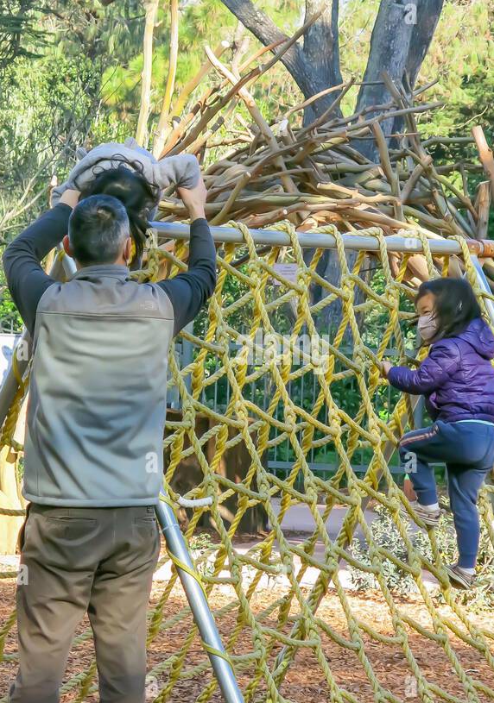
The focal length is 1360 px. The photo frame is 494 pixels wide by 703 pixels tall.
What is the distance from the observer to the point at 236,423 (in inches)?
165

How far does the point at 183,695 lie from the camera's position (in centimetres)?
548

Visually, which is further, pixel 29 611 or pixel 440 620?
pixel 440 620

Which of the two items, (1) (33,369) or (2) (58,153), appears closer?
(1) (33,369)

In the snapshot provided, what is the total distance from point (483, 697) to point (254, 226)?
10.3 feet

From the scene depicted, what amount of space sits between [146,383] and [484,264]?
506 centimetres

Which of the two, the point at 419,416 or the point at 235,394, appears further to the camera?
the point at 419,416

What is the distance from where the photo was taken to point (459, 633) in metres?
4.45

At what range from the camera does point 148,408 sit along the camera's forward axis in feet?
11.7

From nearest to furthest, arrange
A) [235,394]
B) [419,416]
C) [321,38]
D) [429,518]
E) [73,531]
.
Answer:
1. [73,531]
2. [235,394]
3. [429,518]
4. [419,416]
5. [321,38]

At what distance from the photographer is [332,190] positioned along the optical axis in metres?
8.12

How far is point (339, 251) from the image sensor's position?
4.70 metres

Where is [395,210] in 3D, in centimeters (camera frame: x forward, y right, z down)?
(802, 88, -84)

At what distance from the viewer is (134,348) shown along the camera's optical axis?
3.52 metres

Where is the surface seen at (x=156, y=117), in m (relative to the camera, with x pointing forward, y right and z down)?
(24.55, -1.62, -4.20)

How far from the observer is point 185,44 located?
27.7 metres

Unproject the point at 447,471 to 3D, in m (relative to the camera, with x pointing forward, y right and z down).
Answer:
(5.42, 0.81, 0.48)

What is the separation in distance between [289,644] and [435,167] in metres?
4.99

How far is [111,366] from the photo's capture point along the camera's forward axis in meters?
3.50

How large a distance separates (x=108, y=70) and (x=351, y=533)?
2165 cm

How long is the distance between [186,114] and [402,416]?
13.6 ft

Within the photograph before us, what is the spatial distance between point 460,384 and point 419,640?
2244 millimetres

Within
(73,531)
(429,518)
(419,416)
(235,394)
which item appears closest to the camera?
(73,531)
